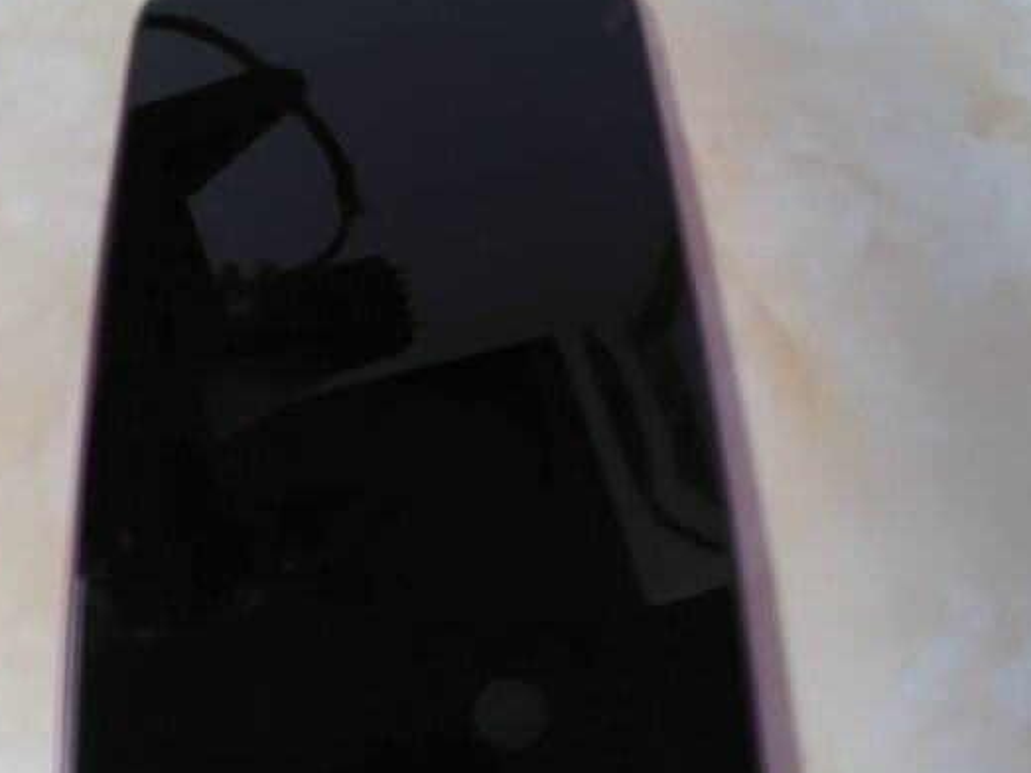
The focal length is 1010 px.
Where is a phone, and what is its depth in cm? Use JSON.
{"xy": [405, 592], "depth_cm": 10.5}
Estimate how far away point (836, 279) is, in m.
0.124
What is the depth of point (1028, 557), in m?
0.109
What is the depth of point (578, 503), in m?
0.109
